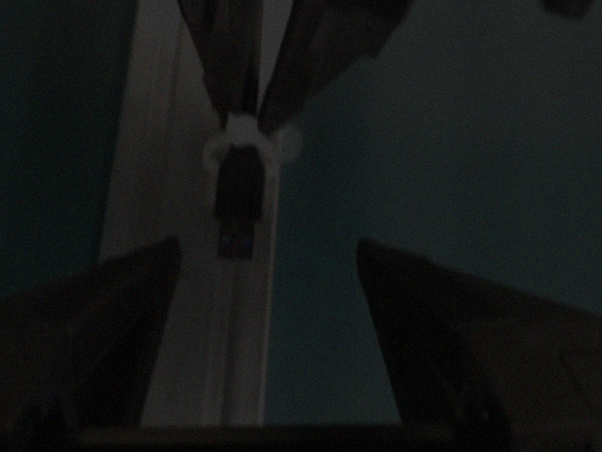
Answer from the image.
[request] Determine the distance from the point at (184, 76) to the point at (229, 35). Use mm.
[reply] about 108 mm
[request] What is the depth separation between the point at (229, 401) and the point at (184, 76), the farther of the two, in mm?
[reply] about 37 mm
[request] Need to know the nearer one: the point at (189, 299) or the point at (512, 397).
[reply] the point at (512, 397)
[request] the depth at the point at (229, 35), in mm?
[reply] about 132 mm
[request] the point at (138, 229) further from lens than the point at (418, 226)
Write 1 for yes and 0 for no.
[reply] 0
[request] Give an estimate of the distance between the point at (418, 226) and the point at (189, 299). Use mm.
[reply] about 98 mm
